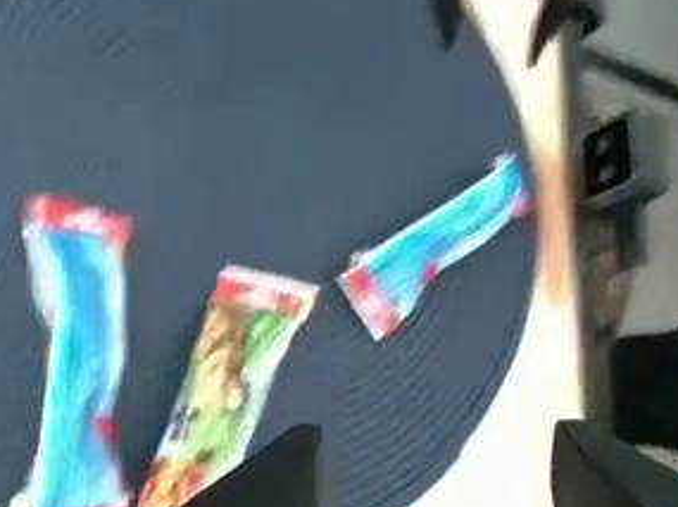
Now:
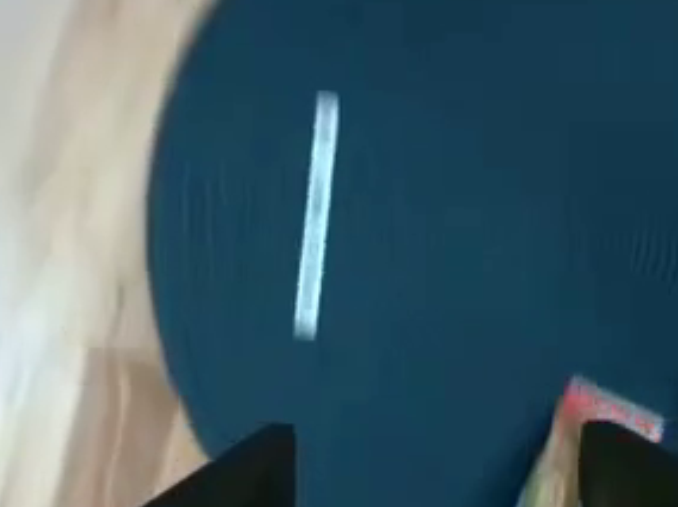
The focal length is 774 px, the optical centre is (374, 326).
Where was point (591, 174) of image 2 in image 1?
[208, 72]
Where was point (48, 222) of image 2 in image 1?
out of view
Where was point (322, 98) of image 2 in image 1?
out of view
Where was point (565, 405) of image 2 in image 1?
[219, 291]
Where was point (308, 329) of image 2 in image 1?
out of view
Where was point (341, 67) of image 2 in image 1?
out of view
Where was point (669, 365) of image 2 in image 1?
[317, 242]
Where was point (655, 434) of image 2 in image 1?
[314, 305]
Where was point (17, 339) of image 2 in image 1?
out of view
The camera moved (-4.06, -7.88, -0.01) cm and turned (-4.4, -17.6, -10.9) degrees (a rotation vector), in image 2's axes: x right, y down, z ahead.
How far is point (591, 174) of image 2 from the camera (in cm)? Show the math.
Same point in image 1: (208, 72)
Lens distortion: small
With the camera's turn undone = (208, 72) rotated by (4.4, 17.6, 10.9) degrees = (504, 2)
Shift in y = 2 - 174 = -172 px
Pixels from centre = 2 - 326 = -324 px
Depth = (focal length * move down - pixels from centre * move ahead) / shift = (774 * (-7.88) - (-324) * (-0.01)) / (-172) = (-6099.12 - 3.24) / (-172) = -6102.36 / (-172) = 35.5 cm
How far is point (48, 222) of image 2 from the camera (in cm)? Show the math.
Same point in image 1: out of view, so can't triangulate
Depth by eye: about 30.0 cm
